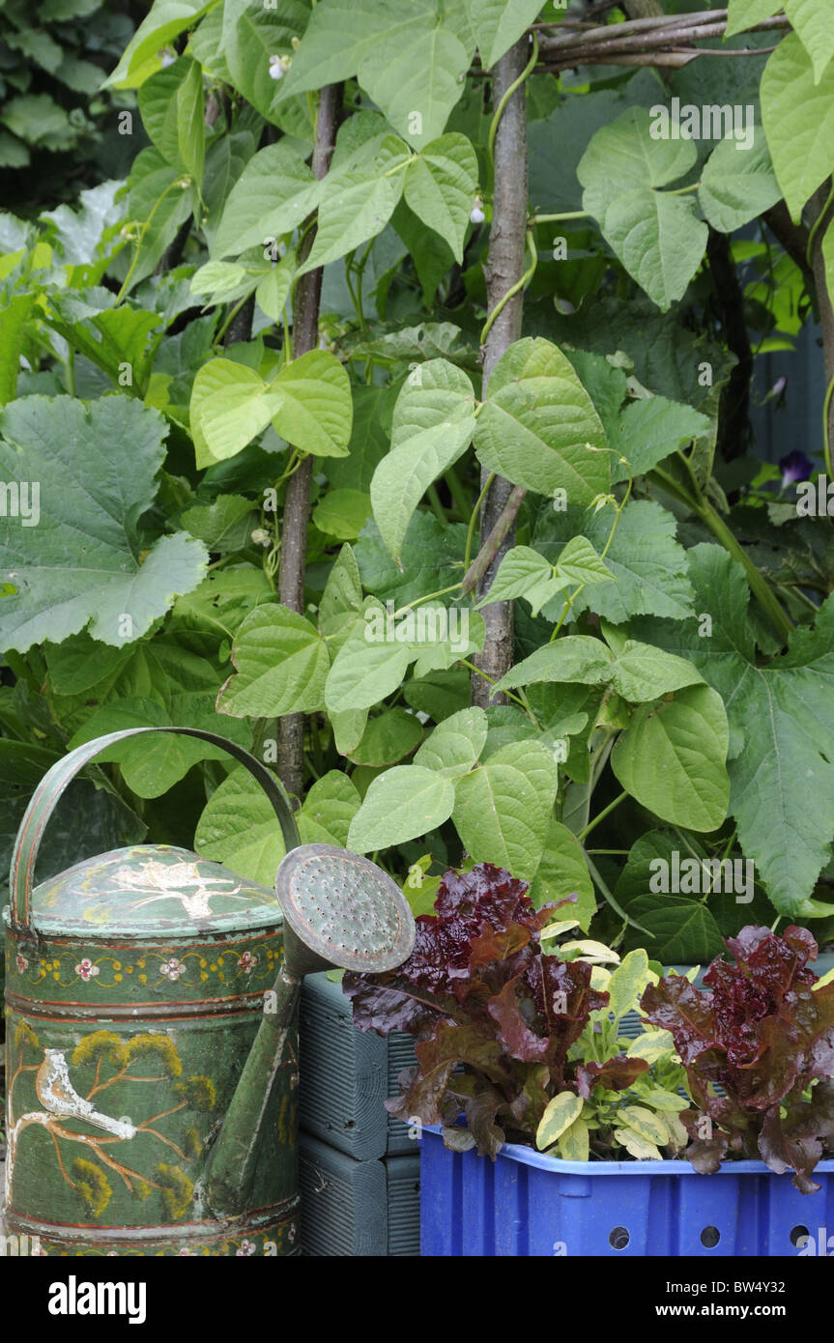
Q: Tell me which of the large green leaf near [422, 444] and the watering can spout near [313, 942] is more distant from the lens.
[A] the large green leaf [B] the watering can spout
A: A
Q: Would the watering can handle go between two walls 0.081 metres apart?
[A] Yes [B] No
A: B
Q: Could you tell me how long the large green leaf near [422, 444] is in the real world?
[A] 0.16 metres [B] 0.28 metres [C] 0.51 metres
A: A
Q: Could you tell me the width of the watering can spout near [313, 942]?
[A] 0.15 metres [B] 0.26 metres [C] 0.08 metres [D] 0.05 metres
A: C
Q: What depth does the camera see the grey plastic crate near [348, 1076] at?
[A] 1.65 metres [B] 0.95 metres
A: A
